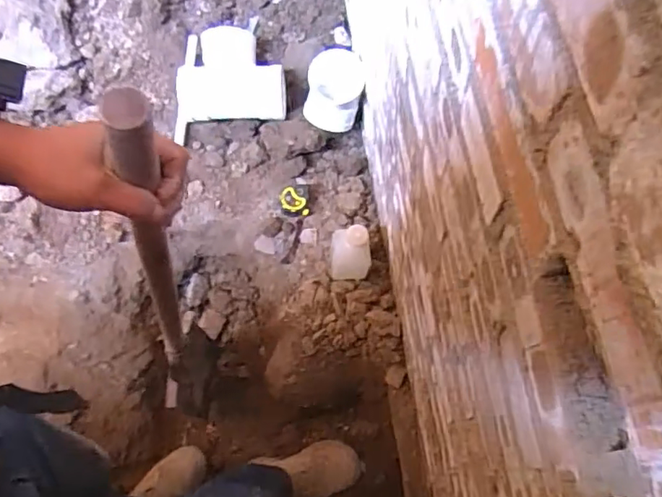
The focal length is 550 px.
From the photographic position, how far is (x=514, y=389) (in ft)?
1.433

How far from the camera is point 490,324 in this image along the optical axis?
1.541 feet

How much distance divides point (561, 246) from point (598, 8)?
0.126 metres

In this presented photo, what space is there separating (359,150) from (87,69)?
647 mm

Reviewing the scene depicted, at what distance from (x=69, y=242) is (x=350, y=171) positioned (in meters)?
0.646

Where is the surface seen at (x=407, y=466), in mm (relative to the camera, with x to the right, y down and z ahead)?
(154, 437, 1096)

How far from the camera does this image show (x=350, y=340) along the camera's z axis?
1154 millimetres

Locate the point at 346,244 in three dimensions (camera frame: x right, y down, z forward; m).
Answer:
(0.032, -0.008, 1.100)

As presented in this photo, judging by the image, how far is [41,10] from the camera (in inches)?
48.25

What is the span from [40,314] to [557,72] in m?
1.197

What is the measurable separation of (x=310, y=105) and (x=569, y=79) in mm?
1031

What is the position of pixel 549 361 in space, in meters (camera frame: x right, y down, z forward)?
(0.143, 0.074, 0.353)

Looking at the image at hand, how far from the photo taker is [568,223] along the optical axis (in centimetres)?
29.3

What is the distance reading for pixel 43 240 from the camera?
1.208 m

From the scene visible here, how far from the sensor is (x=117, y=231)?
124.5 centimetres

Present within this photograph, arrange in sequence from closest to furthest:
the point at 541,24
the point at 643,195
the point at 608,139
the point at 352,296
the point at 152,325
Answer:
the point at 643,195 → the point at 608,139 → the point at 541,24 → the point at 352,296 → the point at 152,325

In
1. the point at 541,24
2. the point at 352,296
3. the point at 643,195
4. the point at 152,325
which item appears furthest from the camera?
the point at 152,325

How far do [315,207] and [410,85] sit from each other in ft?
2.029

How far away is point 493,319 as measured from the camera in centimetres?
45.9

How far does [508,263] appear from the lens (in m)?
0.408

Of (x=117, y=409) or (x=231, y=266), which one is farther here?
(x=231, y=266)

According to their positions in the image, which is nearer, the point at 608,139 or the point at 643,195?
the point at 643,195
